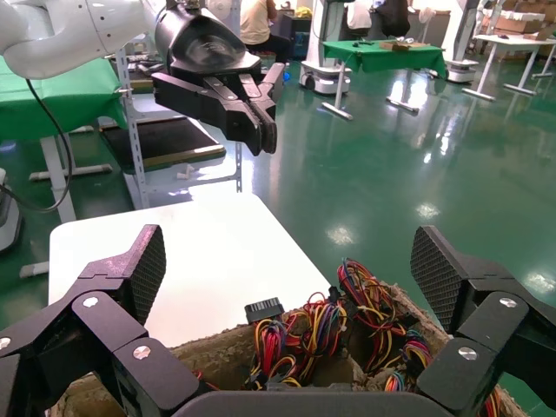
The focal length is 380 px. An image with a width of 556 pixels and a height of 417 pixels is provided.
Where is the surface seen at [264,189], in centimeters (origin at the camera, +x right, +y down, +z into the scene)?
(-9.7, -12.9, 261.9)

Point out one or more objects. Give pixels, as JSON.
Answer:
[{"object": "cardboard box", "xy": [89, 400]}]

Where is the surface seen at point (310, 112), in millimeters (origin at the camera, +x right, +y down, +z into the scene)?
(328, -986, 3922)

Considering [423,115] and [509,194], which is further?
[423,115]

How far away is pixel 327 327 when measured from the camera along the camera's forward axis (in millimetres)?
390

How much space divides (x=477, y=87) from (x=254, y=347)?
5.408 metres

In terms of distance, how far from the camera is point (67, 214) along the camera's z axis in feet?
6.113

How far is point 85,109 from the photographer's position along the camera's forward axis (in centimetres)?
141.7

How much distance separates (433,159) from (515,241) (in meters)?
1.041

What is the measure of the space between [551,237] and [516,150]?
49.21 inches

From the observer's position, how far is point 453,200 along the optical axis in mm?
2536

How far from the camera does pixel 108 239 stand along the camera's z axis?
0.942 m

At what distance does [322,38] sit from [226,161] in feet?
10.126

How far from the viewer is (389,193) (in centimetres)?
258.9

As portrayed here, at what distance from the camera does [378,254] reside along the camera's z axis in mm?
2065

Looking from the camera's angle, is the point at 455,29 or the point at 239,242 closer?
the point at 239,242

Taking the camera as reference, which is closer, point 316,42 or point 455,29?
point 316,42

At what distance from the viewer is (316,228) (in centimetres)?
224.3
